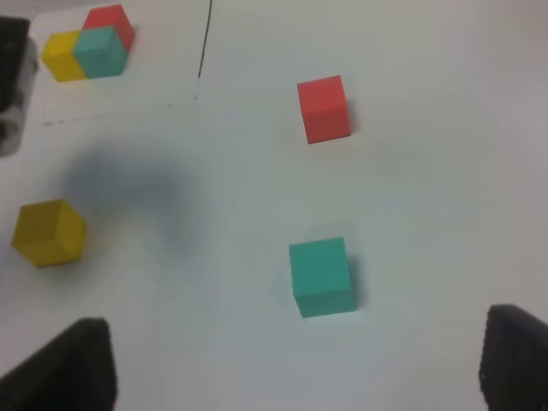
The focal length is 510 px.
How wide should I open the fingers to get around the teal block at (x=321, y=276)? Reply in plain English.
About 0.039 metres, judging by the image.
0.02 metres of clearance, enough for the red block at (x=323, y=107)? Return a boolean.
false
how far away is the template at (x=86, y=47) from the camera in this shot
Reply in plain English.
Approximately 0.569 metres.
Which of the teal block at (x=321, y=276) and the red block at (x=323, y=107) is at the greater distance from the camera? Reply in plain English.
It would be the red block.
